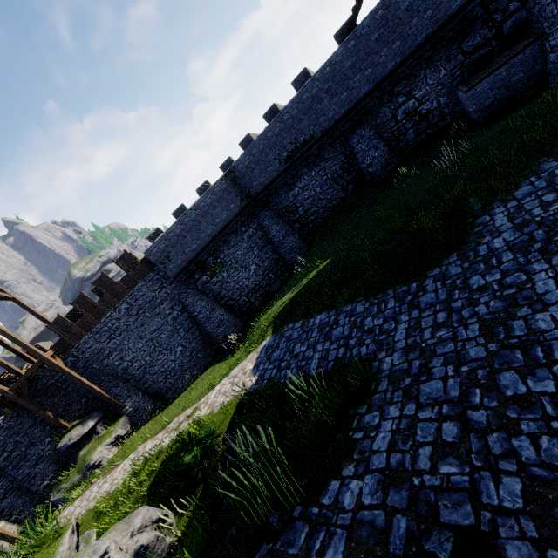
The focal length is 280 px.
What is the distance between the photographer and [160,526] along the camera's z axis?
652cm

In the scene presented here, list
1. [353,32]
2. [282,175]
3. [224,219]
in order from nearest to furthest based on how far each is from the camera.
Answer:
[353,32] < [282,175] < [224,219]

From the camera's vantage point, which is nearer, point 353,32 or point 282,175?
point 353,32

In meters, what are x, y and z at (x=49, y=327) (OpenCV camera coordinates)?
(-15.23, 3.21, 18.50)

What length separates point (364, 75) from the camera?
1439cm

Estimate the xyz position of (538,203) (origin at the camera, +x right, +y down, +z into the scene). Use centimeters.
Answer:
(617, -180, 664)

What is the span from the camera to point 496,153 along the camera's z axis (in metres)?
8.85

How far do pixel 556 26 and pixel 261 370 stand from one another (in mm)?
15764

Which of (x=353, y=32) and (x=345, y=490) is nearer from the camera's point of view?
(x=345, y=490)

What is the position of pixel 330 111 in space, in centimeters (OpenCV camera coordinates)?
(293, -949, 1577)

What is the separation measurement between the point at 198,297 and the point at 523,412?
19155mm

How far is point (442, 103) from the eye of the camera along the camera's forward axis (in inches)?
575

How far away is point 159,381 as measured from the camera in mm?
21188

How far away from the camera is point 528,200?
22.8 ft

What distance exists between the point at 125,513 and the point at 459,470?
37.3 feet

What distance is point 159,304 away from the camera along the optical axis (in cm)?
2038

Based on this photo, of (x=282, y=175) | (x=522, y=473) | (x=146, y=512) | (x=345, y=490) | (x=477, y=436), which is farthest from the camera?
(x=282, y=175)

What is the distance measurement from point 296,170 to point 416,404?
17146 millimetres

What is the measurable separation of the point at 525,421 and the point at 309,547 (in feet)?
10.3

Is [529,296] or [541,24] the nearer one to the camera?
[529,296]

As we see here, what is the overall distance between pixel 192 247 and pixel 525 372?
750 inches

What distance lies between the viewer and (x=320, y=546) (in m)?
3.38

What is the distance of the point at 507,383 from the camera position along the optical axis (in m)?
4.05
